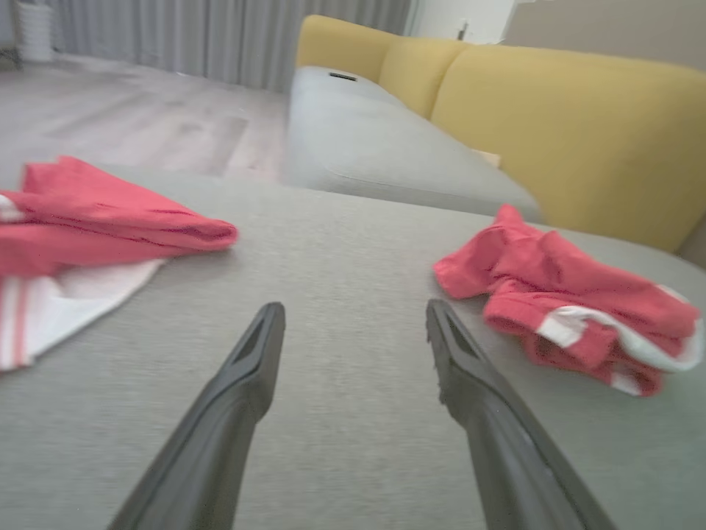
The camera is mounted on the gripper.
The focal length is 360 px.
[request] Depth-wise, which is further back, the surface at (x=331, y=156) or the crumpled garment near (x=567, y=302)?
[reply] The surface at (x=331, y=156).
[request] closest to cam between the surface at (x=94, y=312) and the surface at (x=659, y=146)?
[reply] The surface at (x=94, y=312).
[request] Based on this photo, what's the distance between the surface at (x=704, y=425) and the crumpled garment near (x=567, y=302)? Give it in mm.
[reply] 175 mm.
[request] Depth comparison between the surface at (x=614, y=318) and the surface at (x=398, y=257): which is farther?
[reply] The surface at (x=398, y=257).
[request] The surface at (x=286, y=262) is how far from the camera? Give it in mm.
[reply] 309 mm.
[request] Estimate the true distance between the surface at (x=398, y=257) and the surface at (x=331, y=156). Give it in mm.
[reply] 482 mm.
